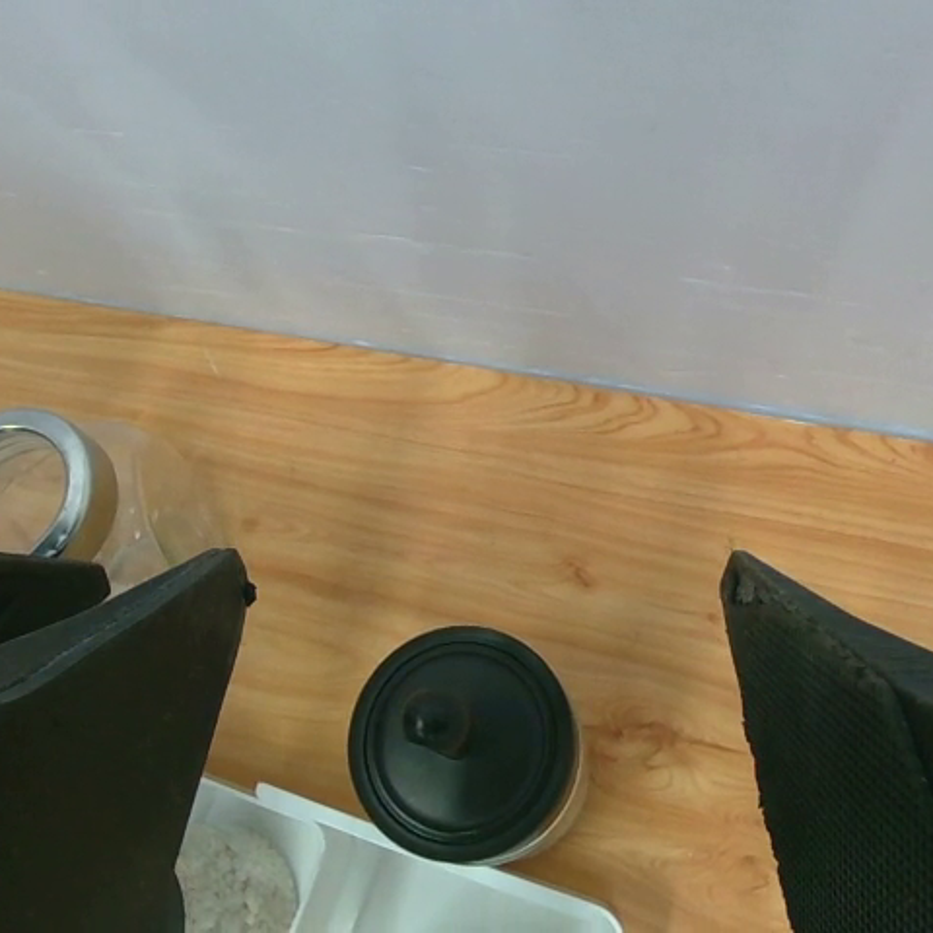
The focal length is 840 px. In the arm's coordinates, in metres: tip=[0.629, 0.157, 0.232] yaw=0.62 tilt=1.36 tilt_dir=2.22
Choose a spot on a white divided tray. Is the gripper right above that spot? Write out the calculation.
White divided tray: at (374, 889)
Going straight down, the gripper lands at: (521, 687)
Gap right in the image ~ -0.066 m
Gap up in the image ~ -0.048 m
Image right, in the arm's axes = (cos(yaw), sin(yaw)) = (cos(0.62), sin(0.62)) = (0.814, 0.581)
Image up, in the arm's axes = (-sin(yaw), cos(yaw)) = (-0.581, 0.814)
Move = gap right * image right + gap up * image up = -0.066 * (0.814, 0.581) + (-0.048) * (-0.581, 0.814) = (-0.026, -0.077) m
Target = tip + move = (0.629, 0.157) + (-0.026, -0.077) = (0.603, 0.080) m
Length of the move = sqrt((-0.026)**2 + (-0.077)**2) = 0.081 m
Lined up (within 0.02 m)? 0.081 >= 0.02, so no
